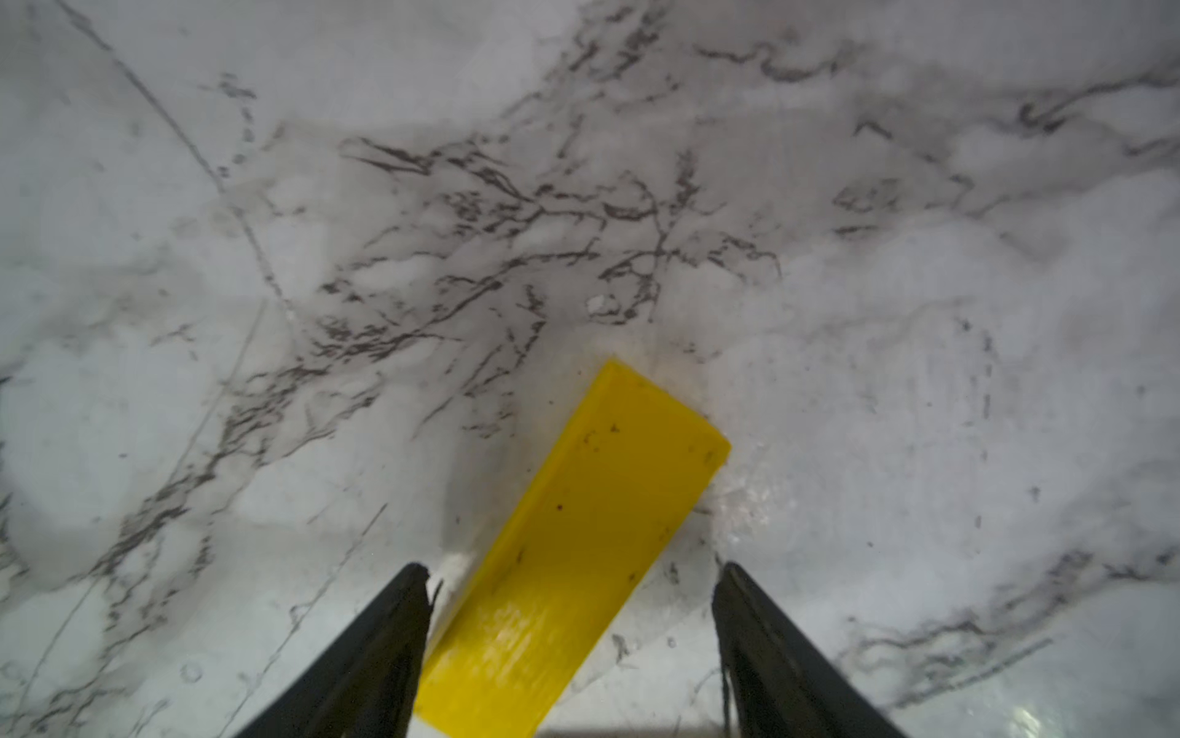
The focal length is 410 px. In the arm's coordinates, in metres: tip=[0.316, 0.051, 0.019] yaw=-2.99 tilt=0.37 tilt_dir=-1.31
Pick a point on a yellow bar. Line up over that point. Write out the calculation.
Yellow bar: pixel (575, 543)
Where the gripper would land: (580, 597)
Error right in the image ≈ -0.001 m
Error up in the image ≈ 0.013 m
Image right, in the arm's axes = (cos(yaw), sin(yaw)) = (cos(-2.99), sin(-2.99)) = (-0.989, -0.151)
Image up, in the arm's axes = (-sin(yaw), cos(yaw)) = (0.151, -0.989)
Move = error right × image right + error up × image up = -0.001 × (-0.989, -0.151) + 0.013 × (0.151, -0.989) = (0.003, -0.013) m
Goal = tip + move = (0.316, 0.051) + (0.003, -0.013) = (0.319, 0.038) m
Distance to move = √(0.003² + (-0.013)²) = 0.013 m
Lined up before moving (within 0.02 m)? 0.013 < 0.02, so yes
